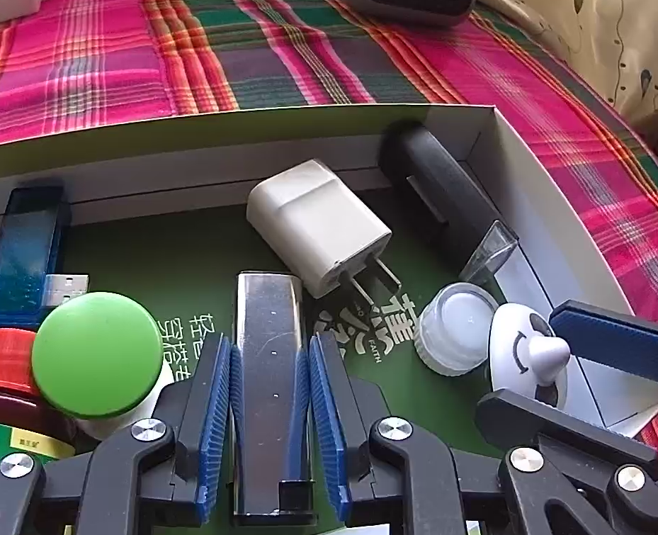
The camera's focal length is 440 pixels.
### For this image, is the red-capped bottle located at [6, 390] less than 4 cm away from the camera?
no

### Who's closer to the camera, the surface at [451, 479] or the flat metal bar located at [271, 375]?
surface at [451, 479]

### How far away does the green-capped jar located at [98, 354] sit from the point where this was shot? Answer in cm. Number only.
9.0

